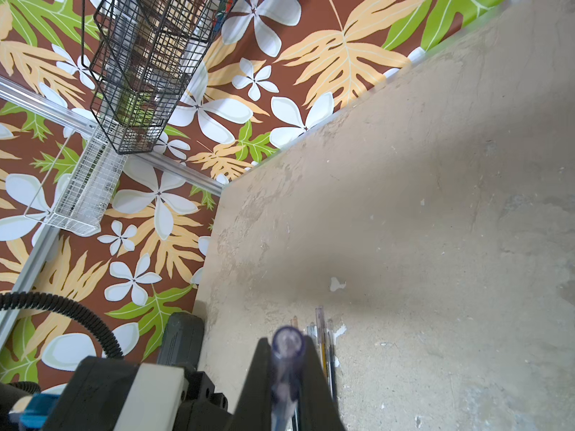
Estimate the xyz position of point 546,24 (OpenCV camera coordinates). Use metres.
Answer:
(0.288, -0.198, 0.277)

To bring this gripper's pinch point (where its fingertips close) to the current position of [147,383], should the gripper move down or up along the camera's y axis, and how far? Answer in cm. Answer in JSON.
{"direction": "down", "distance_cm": 2.0}

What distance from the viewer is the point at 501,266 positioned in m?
0.240

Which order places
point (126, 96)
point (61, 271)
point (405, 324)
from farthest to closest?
point (61, 271) → point (126, 96) → point (405, 324)

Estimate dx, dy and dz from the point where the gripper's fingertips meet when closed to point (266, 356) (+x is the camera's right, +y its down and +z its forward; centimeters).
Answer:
(-0.5, -0.6, -1.4)

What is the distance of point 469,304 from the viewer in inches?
9.80

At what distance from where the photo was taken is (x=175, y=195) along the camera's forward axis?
0.856m

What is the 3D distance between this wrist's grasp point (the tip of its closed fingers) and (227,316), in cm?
54.9

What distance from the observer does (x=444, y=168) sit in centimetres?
31.0

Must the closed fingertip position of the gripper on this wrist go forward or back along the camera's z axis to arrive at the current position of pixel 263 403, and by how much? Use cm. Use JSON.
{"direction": "back", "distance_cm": 3.1}

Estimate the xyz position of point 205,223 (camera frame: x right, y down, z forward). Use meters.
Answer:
(-0.313, 0.029, 0.908)

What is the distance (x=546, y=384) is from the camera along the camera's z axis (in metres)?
0.197

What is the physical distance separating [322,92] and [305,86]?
3.7cm

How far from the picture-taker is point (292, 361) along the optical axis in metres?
0.080

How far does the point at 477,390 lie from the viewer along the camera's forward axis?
22.4 cm

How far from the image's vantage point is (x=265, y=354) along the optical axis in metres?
0.083

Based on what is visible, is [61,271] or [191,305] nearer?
[61,271]

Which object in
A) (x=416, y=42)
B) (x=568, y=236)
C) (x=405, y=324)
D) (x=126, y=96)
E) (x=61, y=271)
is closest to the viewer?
(x=568, y=236)

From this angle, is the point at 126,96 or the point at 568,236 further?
the point at 126,96

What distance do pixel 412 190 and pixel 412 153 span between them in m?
0.056

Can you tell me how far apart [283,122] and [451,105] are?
14.62 inches

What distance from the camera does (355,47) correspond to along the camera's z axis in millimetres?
425

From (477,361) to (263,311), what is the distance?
0.346 m

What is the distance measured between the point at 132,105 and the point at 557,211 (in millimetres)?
744

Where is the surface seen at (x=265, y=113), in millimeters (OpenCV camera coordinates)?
(-55, -233, 591)

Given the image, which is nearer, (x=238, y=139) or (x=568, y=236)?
(x=568, y=236)

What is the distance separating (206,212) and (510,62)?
0.866m
